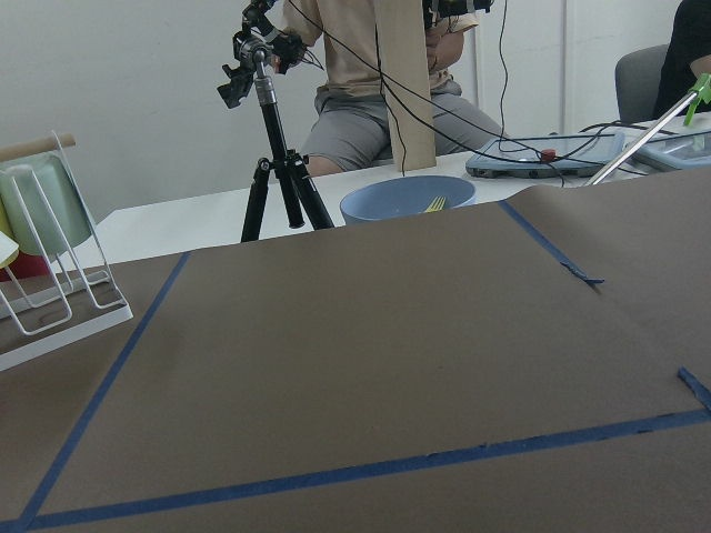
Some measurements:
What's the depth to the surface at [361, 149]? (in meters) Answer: 1.443 m.
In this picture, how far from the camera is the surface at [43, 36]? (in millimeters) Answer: 2145 mm.
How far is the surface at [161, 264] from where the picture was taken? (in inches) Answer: 24.7 in.
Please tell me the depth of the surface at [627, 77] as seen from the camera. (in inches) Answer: 64.1 in.
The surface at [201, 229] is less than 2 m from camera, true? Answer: Yes.
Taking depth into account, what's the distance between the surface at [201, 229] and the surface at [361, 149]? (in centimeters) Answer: 56.9 cm.
